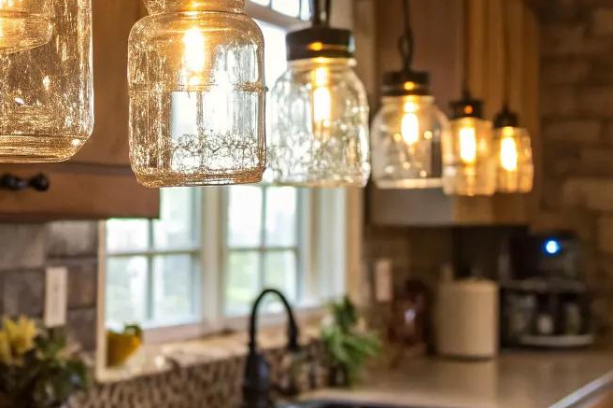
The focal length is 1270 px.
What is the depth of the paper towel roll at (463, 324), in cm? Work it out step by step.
Edge pixels: (466, 278), (466, 360)
Physical size ≈ 30.7 cm
Size in pixels = 360 − 278 = 82 px
Depth = focal length × physical size ÷ size in pixels = 1270 × 30.7 ÷ 82 = 475.5 cm
